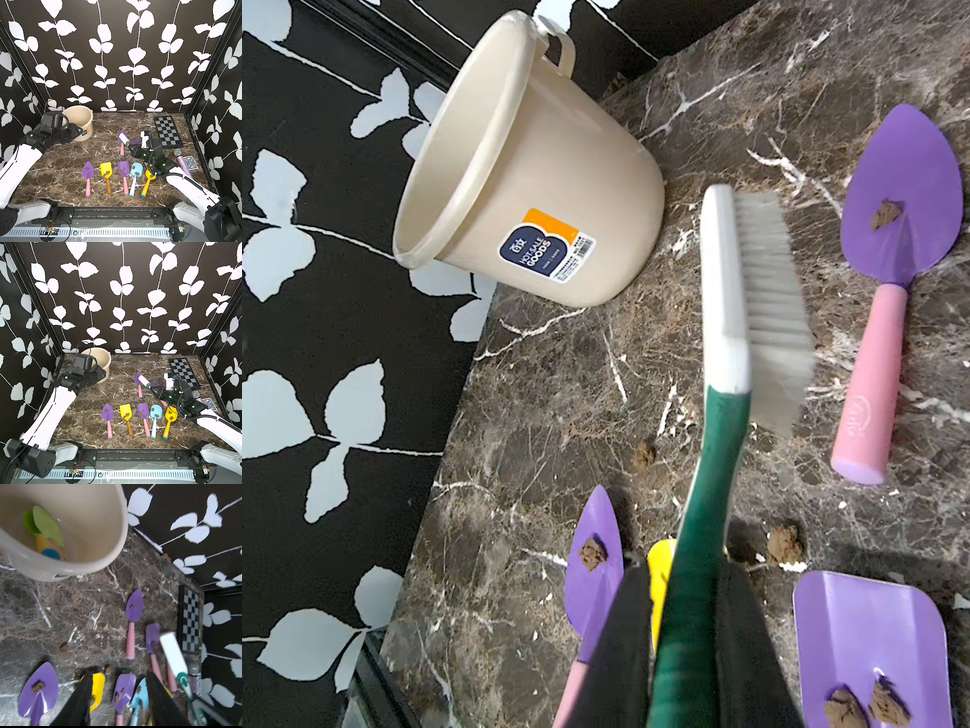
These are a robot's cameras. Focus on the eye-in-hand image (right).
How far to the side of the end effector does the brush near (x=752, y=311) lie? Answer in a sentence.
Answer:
The TCP must translate sideways to align with the brush near (x=752, y=311), by 0.019 m to the right.
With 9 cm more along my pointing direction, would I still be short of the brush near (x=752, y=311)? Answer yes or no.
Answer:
No
